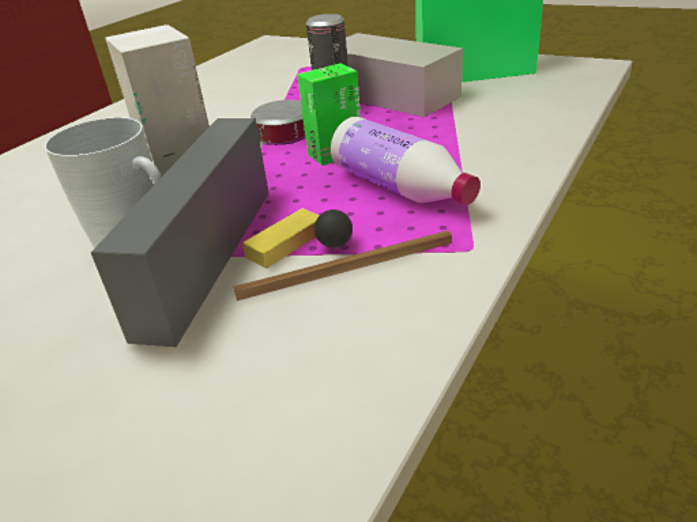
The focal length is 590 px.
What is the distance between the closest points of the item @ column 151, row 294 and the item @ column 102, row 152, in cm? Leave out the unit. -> 0.9
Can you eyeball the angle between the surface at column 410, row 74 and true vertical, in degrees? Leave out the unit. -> 0
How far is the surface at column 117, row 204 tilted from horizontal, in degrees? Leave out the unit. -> 86
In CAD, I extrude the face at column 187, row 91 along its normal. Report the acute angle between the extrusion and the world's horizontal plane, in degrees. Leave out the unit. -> 0
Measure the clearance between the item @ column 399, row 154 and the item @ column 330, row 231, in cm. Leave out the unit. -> 7.5
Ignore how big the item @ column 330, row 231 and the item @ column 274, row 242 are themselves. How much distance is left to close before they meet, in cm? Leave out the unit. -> 0.6
